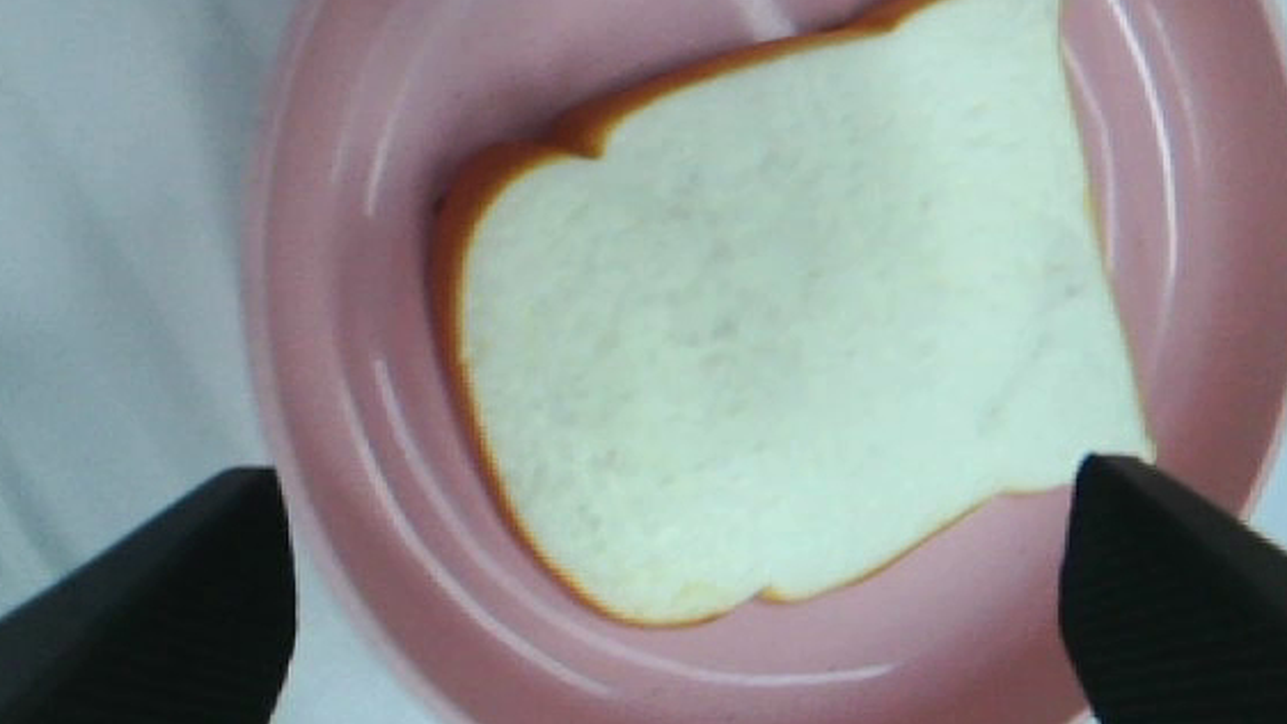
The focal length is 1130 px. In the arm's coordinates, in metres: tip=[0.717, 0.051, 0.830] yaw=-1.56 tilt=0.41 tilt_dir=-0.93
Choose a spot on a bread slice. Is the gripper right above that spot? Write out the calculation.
Bread slice: pixel (779, 315)
Going straight down, the gripper lands at: (525, 380)
Gap right in the image ≈ 0.045 m
Gap up in the image ≈ 0.009 m
Image right, in the arm's axes = (cos(yaw), sin(yaw)) = (cos(-1.56), sin(-1.56)) = (0.011, -1.000)
Image up, in the arm's axes = (-sin(yaw), cos(yaw)) = (1.000, 0.011)
Move = gap right · image right + gap up · image up = 0.045 · (0.011, -1.000) + 0.009 · (1.000, 0.011) = (0.009, -0.045) m
New position = tip + move = (0.717, 0.051) + (0.009, -0.045) = (0.726, 0.006) m
Length of the move = √(0.009² + (-0.045)²) = 0.046 m
Lined up (within 0.02 m)? 0.046 ≥ 0.02, so no
